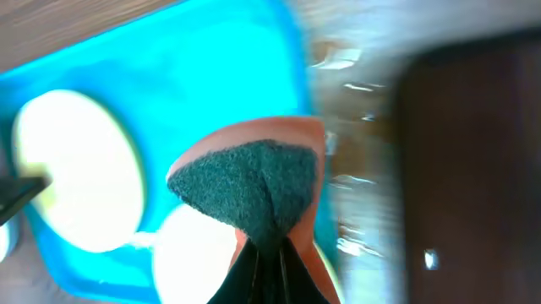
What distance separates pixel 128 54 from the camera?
0.260 meters

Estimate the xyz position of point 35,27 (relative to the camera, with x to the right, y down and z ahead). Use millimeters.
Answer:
(-256, -136, 299)

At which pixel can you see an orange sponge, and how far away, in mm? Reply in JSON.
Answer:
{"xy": [249, 181], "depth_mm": 108}

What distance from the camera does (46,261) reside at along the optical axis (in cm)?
39.2

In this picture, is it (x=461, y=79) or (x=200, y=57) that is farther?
(x=200, y=57)

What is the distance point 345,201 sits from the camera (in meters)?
0.226

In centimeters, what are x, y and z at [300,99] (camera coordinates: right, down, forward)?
(2.5, -4.0, 21.5)

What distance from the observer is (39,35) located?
0.300 metres

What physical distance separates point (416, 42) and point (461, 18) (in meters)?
0.027

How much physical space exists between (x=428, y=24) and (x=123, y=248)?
387mm

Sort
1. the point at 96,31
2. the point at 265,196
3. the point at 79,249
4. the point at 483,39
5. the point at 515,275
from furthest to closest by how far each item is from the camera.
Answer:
the point at 79,249 > the point at 96,31 > the point at 515,275 > the point at 483,39 > the point at 265,196

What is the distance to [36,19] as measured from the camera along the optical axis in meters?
0.294

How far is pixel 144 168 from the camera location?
292 millimetres

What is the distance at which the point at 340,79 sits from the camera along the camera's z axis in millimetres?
202

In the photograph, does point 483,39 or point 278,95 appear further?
point 278,95

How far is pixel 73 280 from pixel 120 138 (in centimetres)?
26.3

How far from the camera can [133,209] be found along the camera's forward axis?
0.309 m

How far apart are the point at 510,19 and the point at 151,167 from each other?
30.9 cm
